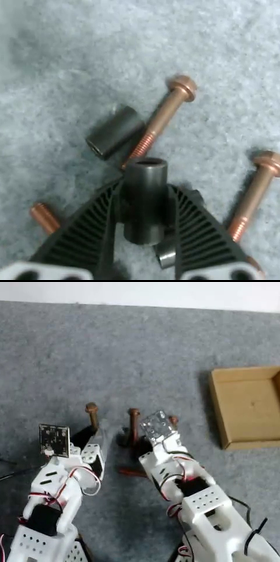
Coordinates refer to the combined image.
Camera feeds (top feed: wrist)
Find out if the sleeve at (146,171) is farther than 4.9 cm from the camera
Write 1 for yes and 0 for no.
1
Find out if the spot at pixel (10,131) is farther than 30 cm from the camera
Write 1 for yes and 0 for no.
0
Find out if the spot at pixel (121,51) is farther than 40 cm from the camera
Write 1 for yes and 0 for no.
0
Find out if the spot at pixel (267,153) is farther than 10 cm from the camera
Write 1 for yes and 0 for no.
1
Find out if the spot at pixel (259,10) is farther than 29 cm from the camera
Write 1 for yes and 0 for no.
0
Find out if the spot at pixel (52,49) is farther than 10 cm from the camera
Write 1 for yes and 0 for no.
1
